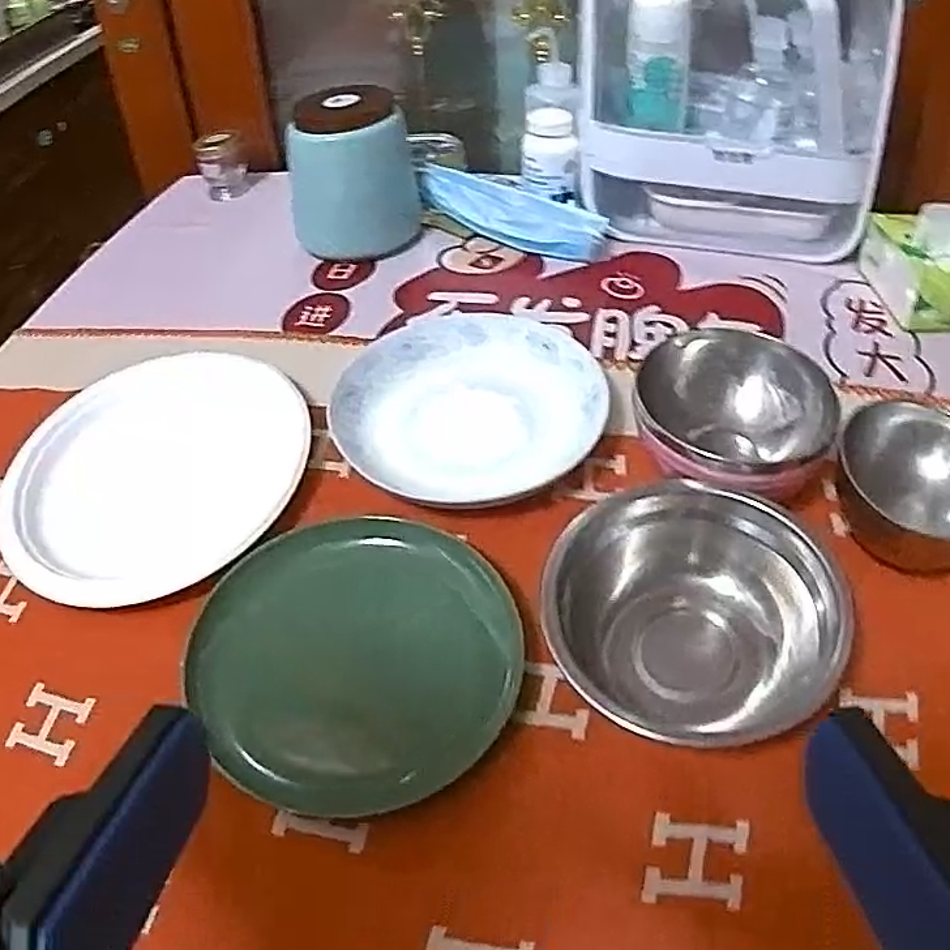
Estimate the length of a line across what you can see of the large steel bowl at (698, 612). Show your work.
Actual span ≈ 15.2 cm
Opposite edges: (540, 582), (851, 652)
Span in the image = √((851 − 540)² + (652 − 582)²) = 319 px
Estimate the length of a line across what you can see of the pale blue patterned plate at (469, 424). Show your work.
Actual span ≈ 18.0 cm
Opposite edges: (328, 408), (608, 415)
Span in the image = √((608 − 328)² + (415 − 408)²) = 280 px
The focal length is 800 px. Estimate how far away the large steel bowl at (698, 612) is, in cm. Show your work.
Distance from the camera = focal length × actual span ÷ span in the image = 800 × 15.2 ÷ 319 = 38.1 cm
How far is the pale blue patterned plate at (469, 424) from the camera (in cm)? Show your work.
Distance from the camera = focal length × actual span ÷ span in the image = 800 × 18.0 ÷ 280 = 51.4 cm
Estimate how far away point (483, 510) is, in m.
0.47
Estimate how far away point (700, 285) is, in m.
0.63
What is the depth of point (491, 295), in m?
0.63
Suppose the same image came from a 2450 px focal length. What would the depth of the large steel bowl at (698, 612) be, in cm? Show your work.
Distance from the camera = focal length × actual span ÷ span in the image = 2450 × 15.2 ÷ 319 = 116.7 cm
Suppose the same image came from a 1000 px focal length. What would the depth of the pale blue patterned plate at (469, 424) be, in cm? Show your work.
Distance from the camera = focal length × actual span ÷ span in the image = 1000 × 18.0 ÷ 280 = 64.3 cm
